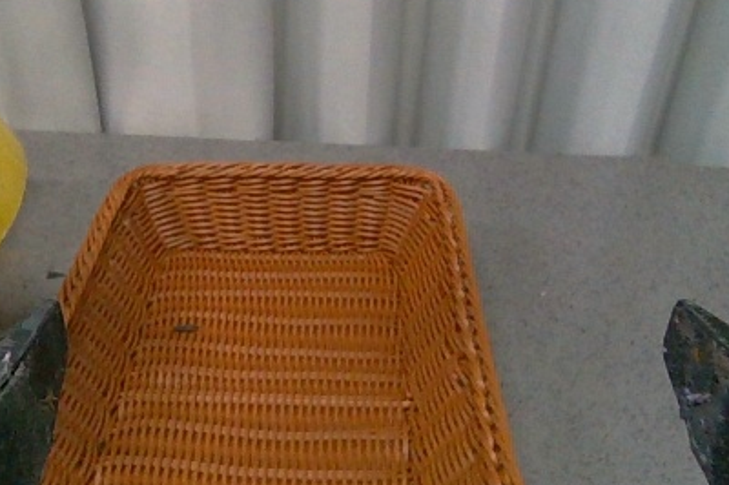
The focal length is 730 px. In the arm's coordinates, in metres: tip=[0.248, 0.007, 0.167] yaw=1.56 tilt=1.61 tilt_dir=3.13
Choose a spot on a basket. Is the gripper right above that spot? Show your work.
Basket: at (281, 412)
Where the gripper would land: below the image
Offset right in the image ≈ -0.022 m
Offset up in the image ≈ 0.220 m
Image right, in the arm's axes = (cos(yaw), sin(yaw)) = (cos(1.56), sin(1.56)) = (0.011, 1.000)
Image up, in the arm's axes = (-sin(yaw), cos(yaw)) = (-1.000, 0.011)
Move = offset right × image right + offset up × image up = -0.022 × (0.011, 1.000) + 0.220 × (-1.000, 0.011) = (-0.220, -0.020) m
Goal = tip + move = (0.248, 0.007) + (-0.220, -0.020) = (0.028, -0.013) m
Distance to move = √((-0.220)² + (-0.020)²) = 0.221 m
Lined up (within 0.02 m)? 0.221 ≥ 0.02, so no
